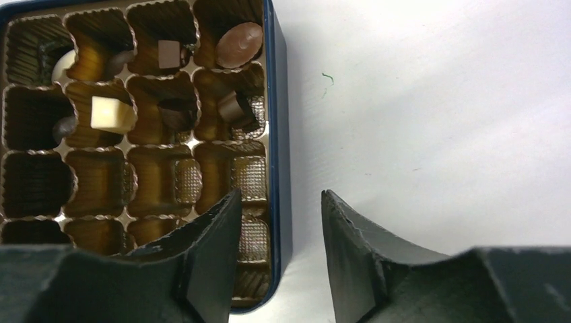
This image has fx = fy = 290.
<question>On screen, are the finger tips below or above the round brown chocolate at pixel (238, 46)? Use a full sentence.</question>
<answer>In the camera image, the finger tips are below the round brown chocolate at pixel (238, 46).</answer>
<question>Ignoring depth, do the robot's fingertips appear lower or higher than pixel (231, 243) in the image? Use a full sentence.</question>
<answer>The robot's fingertips are higher in the image.</answer>
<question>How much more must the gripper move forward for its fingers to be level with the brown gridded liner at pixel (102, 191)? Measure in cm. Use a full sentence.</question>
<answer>The gripper's remaining advance to be level with the brown gridded liner at pixel (102, 191) is 3.1 cm.</answer>
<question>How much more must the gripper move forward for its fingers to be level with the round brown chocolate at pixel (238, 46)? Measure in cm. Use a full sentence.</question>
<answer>The gripper's remaining advance to be level with the round brown chocolate at pixel (238, 46) is 10.1 cm.</answer>
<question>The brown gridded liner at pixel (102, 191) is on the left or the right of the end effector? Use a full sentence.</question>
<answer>To line up with the brown gridded liner at pixel (102, 191), the gripper must shift left.</answer>
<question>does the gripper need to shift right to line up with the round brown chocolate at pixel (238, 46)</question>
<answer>No.</answer>
